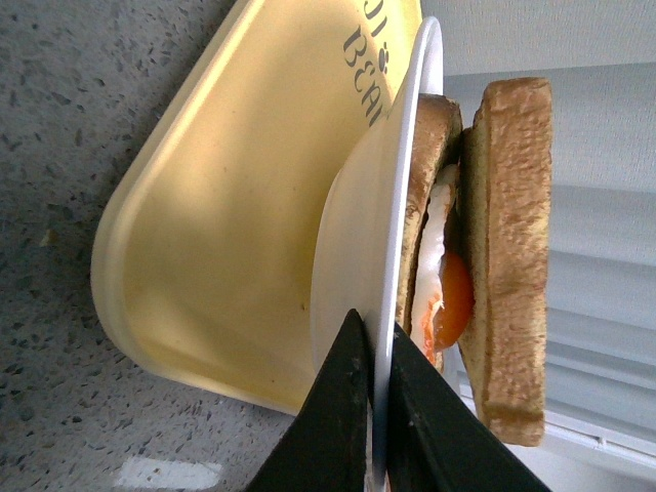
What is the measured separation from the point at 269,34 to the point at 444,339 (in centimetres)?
11.3

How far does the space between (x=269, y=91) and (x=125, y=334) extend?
3.60 inches

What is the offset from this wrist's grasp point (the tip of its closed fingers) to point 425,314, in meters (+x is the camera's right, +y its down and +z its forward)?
(0.018, 0.000, 0.017)

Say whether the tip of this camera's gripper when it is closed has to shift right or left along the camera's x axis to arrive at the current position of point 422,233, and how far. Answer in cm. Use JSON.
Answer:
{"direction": "right", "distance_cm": 1.8}

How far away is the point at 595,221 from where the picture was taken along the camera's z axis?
0.353 m

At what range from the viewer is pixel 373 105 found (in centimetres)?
21.4

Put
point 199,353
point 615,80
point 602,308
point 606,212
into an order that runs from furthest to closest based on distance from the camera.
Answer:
point 602,308
point 606,212
point 615,80
point 199,353

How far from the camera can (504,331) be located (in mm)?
112

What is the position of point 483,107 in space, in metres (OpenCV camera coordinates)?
(0.045, -0.042, 0.118)

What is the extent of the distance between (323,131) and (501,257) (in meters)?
0.097

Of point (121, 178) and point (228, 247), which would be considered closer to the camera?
point (121, 178)

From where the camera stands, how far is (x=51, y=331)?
9.1 centimetres

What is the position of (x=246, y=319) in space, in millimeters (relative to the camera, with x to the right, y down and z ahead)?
(-29, 24, 148)

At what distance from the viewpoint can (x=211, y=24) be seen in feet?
0.392

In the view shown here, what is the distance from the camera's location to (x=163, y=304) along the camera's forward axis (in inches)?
4.33

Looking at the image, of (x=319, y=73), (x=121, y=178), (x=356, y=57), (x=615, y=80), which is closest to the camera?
(x=121, y=178)

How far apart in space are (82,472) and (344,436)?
0.270ft

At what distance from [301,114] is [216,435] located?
12.7 cm

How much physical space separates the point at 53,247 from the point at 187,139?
4.0cm

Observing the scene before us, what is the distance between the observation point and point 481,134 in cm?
12.0

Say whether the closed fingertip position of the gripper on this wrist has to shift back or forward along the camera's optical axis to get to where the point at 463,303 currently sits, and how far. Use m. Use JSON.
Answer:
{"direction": "forward", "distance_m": 0.025}

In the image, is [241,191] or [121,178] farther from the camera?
[241,191]

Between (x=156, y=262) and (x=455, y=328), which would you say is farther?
(x=455, y=328)

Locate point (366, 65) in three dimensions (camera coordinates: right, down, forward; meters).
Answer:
(0.019, -0.091, 0.198)

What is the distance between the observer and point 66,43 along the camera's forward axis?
3.32 inches

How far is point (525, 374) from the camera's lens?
112 mm

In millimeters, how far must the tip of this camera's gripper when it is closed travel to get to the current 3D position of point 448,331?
37
